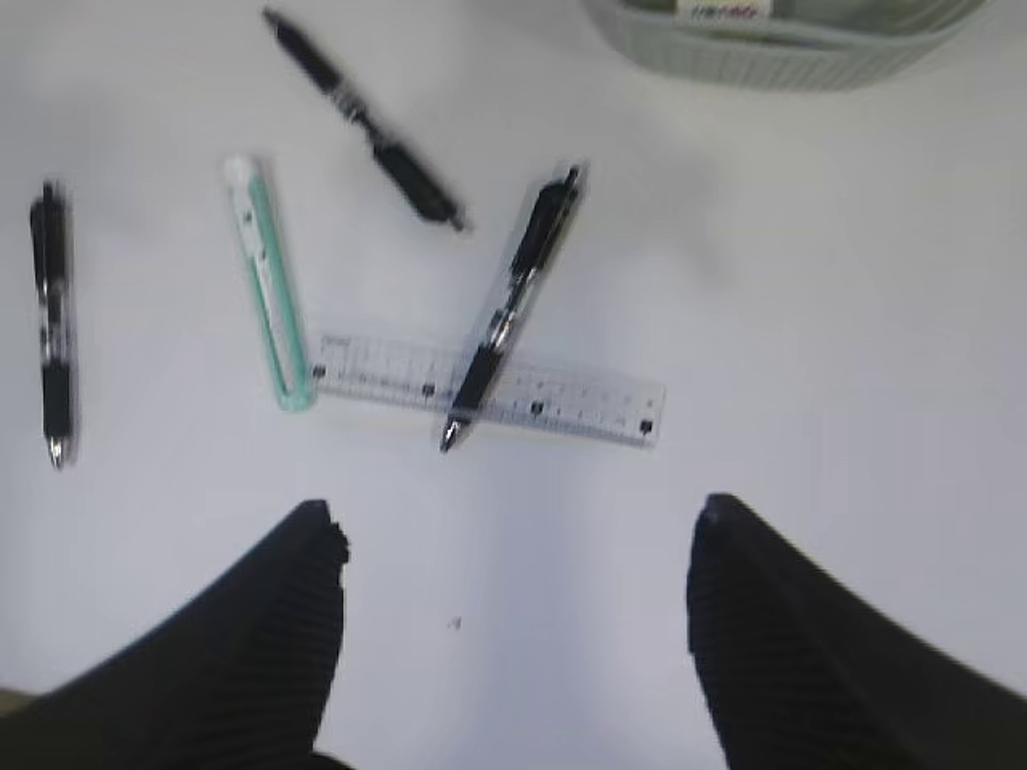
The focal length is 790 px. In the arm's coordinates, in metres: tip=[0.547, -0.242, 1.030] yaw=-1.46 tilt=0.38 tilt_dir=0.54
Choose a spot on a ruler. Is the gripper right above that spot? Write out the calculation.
Ruler: at (562, 389)
Going straight down, the gripper lands at: (586, 370)
Gap right in the picture ≈ -0.011 m
Gap up in the picture ≈ -0.009 m
Picture right, in the arm's axes = (cos(yaw), sin(yaw)) = (cos(-1.46), sin(-1.46)) = (0.111, -0.994)
Picture up, in the arm's axes = (-sin(yaw), cos(yaw)) = (0.994, 0.111)
Move = gap right × picture right + gap up × picture up = -0.011 × (0.111, -0.994) + (-0.009) × (0.994, 0.111) = (-0.010, 0.010) m
New position = tip + move = (0.547, -0.242) + (-0.010, 0.010) = (0.537, -0.232) m
Length of the move = √((-0.010)² + 0.010²) = 0.014 m
Lined up (within 0.02 m)? 0.014 < 0.02, so yes
